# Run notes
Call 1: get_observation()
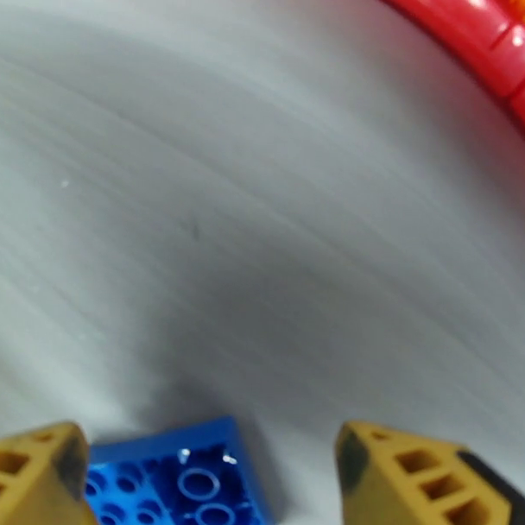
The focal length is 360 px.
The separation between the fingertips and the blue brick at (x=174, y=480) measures 3.3 cm.
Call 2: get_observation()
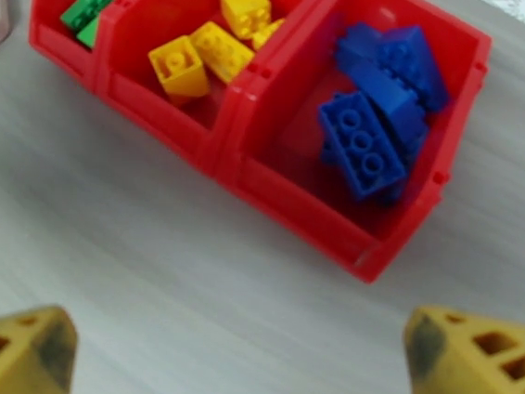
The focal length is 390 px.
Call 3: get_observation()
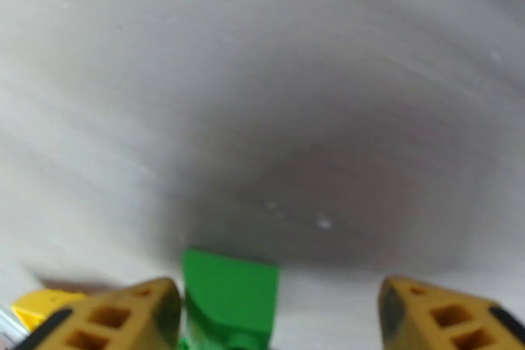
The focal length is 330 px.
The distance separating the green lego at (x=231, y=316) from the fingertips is 2.2 cm.
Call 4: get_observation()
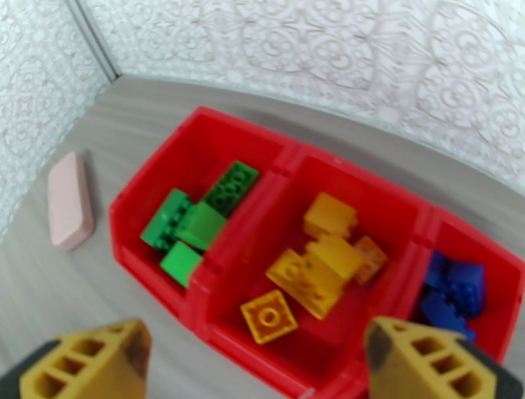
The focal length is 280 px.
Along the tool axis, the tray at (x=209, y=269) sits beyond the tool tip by 8.4 cm.
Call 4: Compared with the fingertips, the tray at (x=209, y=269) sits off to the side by 3.7 cm left.
